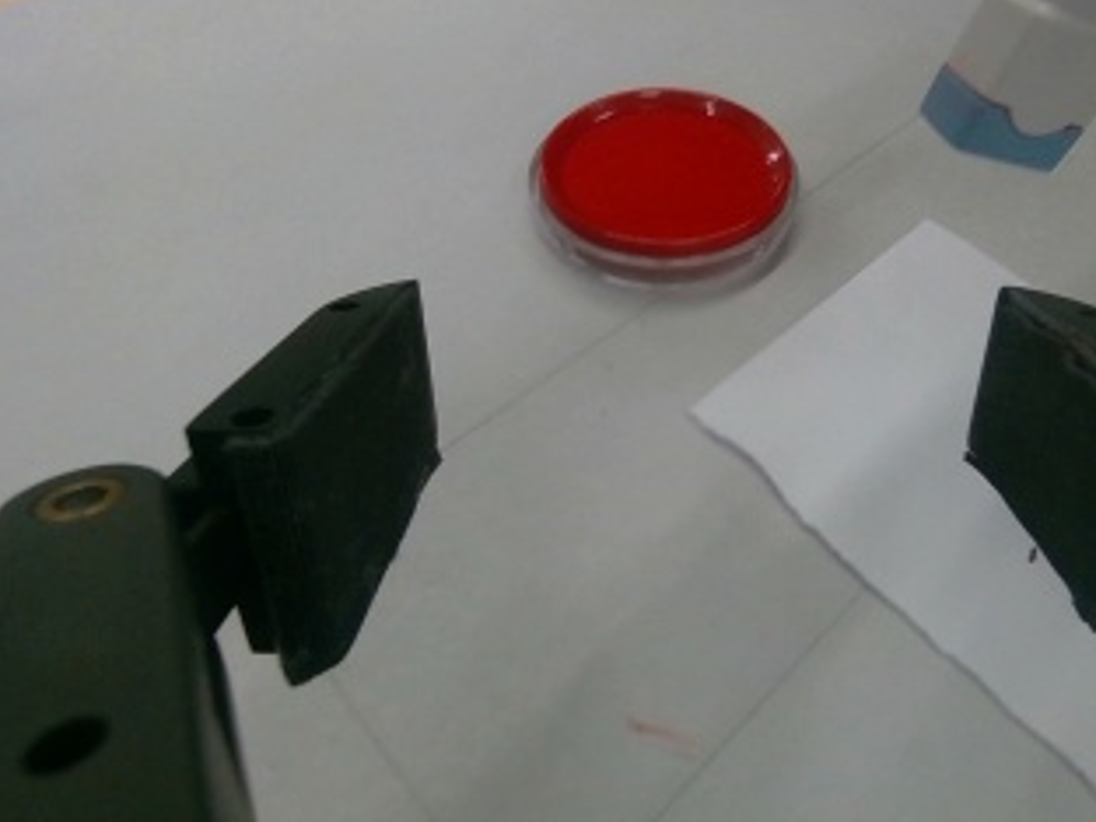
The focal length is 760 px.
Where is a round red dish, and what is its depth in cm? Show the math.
Pixel: (663, 180)
Opposite edges: (533, 185), (796, 185)
Size in the image = 796 − 533 = 263 px
Actual size ≈ 7.6 cm
Distance = focal length × actual size / size in the image = 760 × 7.6 / 263 = 22.0 cm
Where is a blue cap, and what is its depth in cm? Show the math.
Pixel: (968, 113)
Opposite edges: (930, 98), (1061, 157)
Size in the image = √((1061 − 930)² + (157 − 98)²) = 144 px
Actual size ≈ 2.6 cm
Distance = focal length × actual size / size in the image = 760 × 2.6 / 144 = 13.7 cm
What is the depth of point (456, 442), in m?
0.185
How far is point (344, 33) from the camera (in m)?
0.293
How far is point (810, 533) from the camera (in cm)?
17.3
